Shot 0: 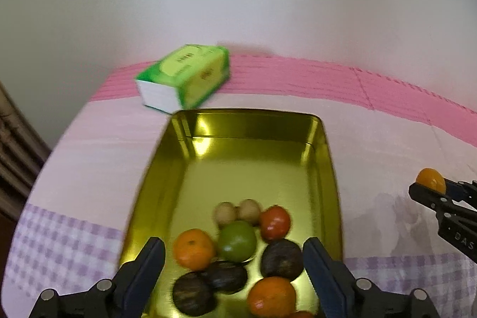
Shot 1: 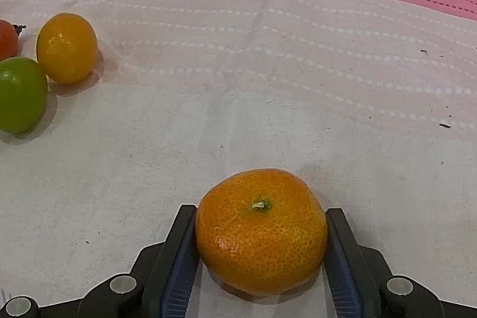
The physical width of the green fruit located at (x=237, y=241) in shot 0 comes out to 3.5 centimeters.
